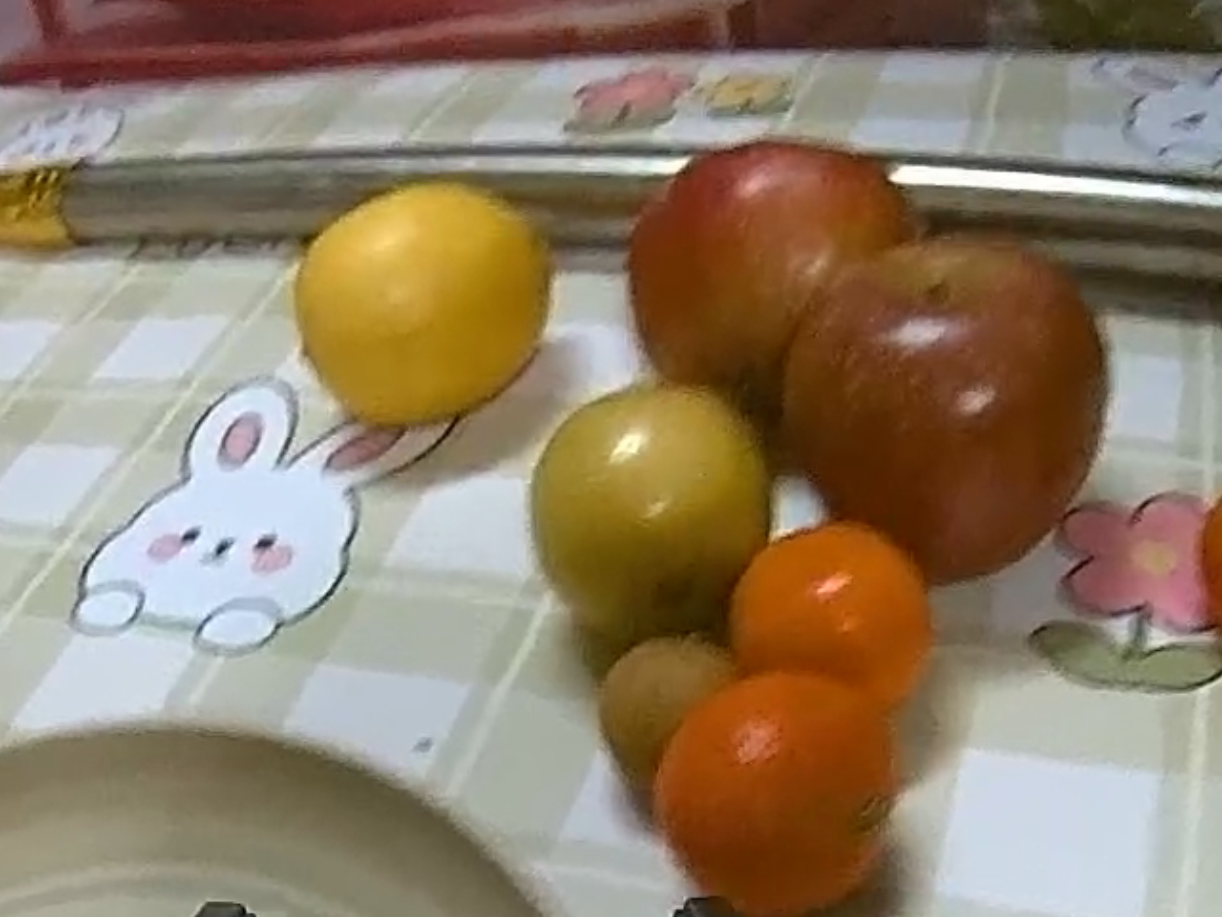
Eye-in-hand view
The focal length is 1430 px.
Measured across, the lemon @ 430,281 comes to 6 centimeters.
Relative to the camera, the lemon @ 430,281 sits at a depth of 32 centimeters.
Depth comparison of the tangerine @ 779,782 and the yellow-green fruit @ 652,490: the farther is the yellow-green fruit.
